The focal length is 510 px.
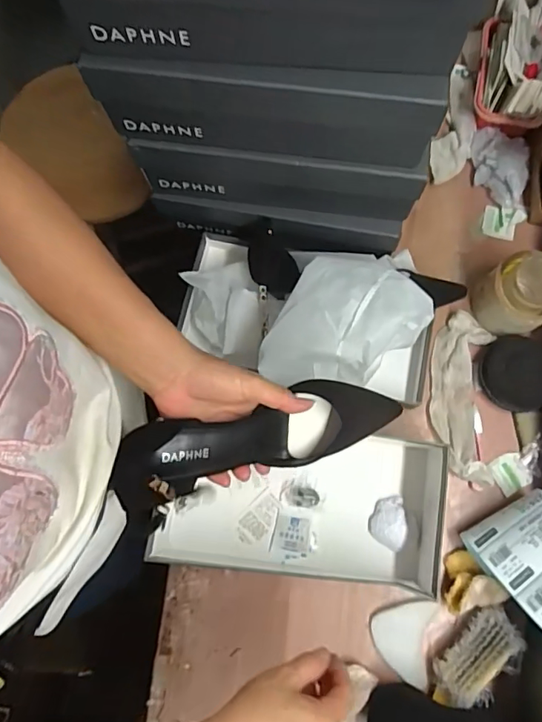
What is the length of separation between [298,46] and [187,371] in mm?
264

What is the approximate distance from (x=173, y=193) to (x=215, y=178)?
0.070 m

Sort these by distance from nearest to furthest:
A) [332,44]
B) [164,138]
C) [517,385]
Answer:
[332,44], [164,138], [517,385]

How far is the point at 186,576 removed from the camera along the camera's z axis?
0.589 metres

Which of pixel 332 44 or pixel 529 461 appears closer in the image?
pixel 332 44

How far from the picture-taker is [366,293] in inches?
20.37

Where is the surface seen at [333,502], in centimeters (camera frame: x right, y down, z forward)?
(7.6, 16.5, 59.9)

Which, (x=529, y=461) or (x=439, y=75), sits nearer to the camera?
(x=439, y=75)

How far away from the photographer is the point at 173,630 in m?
0.580

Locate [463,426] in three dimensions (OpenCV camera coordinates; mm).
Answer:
(238, 80, 609)

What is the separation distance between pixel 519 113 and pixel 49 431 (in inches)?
26.26

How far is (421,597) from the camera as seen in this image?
0.572 m

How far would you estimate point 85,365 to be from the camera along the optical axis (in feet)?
1.209

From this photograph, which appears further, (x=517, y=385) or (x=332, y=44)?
(x=517, y=385)

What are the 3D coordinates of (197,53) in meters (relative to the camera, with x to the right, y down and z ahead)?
(-0.056, -0.246, 0.405)

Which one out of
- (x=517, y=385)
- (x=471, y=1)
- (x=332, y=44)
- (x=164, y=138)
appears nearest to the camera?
(x=471, y=1)

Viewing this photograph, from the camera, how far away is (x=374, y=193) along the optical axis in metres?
0.521

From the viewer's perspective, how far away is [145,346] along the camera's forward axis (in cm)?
40.3

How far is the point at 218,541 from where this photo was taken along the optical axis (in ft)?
1.964

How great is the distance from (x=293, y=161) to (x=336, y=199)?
7.1cm

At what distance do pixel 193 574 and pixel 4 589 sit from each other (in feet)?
1.083

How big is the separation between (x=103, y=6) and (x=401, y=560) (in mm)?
591

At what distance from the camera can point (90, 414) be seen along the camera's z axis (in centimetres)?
38.3
